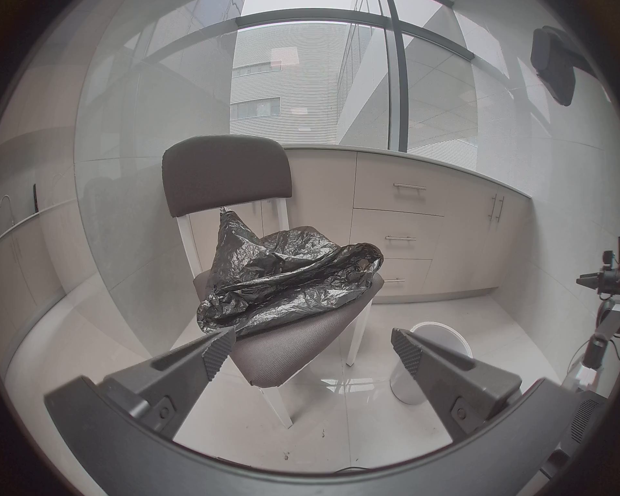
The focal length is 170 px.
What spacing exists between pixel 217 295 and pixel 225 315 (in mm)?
37

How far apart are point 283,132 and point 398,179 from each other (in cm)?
91.0

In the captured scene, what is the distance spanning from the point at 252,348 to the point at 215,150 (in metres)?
0.452

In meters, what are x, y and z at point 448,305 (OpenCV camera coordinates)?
(0.896, 0.371, 0.865)

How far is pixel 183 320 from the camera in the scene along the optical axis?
26.69 inches

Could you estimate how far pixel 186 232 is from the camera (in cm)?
37.5

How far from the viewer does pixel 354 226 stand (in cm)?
68.8

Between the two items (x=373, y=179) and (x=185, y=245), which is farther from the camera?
(x=373, y=179)

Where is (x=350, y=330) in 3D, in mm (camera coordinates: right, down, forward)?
(204, 408, 771)

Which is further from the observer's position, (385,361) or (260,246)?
(385,361)

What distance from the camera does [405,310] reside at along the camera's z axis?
2.857 ft

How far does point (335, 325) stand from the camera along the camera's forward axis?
26.8cm

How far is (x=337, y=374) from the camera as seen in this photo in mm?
556

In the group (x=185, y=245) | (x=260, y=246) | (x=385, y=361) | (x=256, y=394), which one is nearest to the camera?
(x=260, y=246)

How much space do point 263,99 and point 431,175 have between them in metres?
1.215

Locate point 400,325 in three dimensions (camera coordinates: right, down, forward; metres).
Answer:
(0.480, 0.408, 0.776)

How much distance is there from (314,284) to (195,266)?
0.337 m

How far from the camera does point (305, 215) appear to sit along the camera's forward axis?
678 mm

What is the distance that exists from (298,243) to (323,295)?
23.1 cm

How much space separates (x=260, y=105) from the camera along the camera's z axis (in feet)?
3.199

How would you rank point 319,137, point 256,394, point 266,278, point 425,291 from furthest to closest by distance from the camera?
1. point 319,137
2. point 425,291
3. point 256,394
4. point 266,278

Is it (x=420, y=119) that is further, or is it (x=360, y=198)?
(x=420, y=119)

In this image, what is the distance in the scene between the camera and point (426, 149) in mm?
1012
